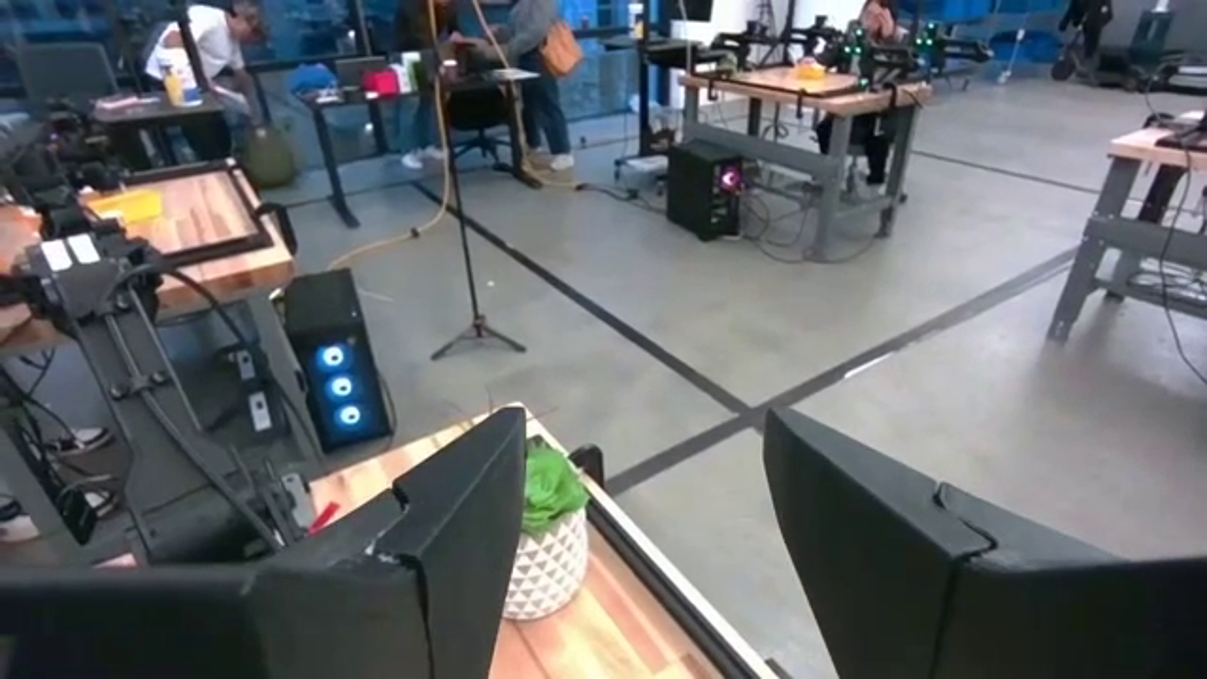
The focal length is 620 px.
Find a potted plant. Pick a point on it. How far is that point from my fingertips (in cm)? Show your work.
Where the fingertips would meet: pixel (660, 439), depth ≈ 10.9 cm
Potted plant: pixel (551, 553), depth ≈ 60.2 cm
Forward = object depth - fingertip depth = 60.2 - 10.9 = 49.3 cm
Right of the fingertips ≈ -5.9 cm
Down from the fingertips ≈ 19.6 cm
Straight-line distance = √(forward² + right² + down²) = √(49.3² + (-5.9)² + 19.6²) = 53.4 cm
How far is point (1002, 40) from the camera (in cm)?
633.6
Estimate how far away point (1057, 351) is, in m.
2.609
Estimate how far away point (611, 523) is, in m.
0.734
